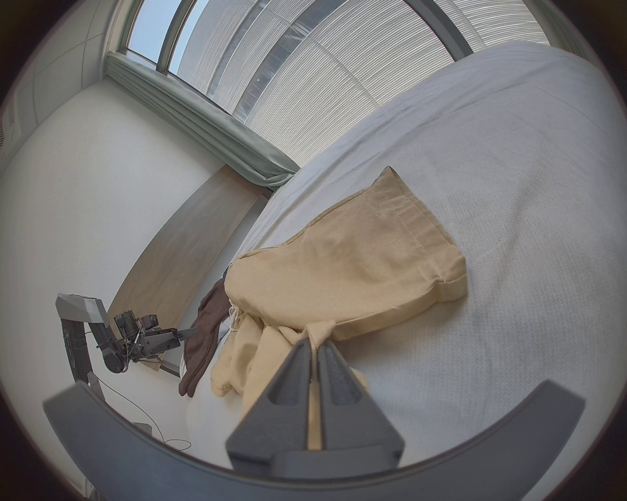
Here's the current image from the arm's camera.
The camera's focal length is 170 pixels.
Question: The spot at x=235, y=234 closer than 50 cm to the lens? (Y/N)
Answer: N

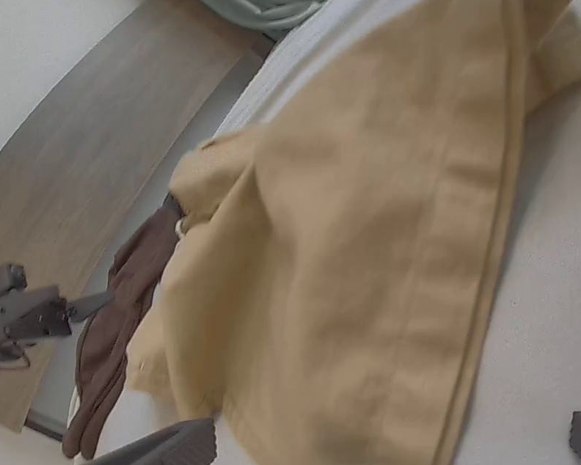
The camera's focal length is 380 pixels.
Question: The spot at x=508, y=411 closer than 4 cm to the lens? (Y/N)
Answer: N

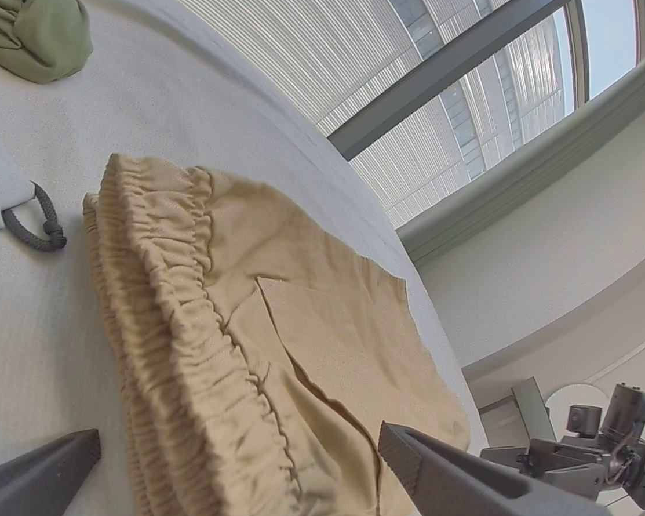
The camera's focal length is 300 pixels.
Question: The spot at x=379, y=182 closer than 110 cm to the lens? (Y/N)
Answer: N

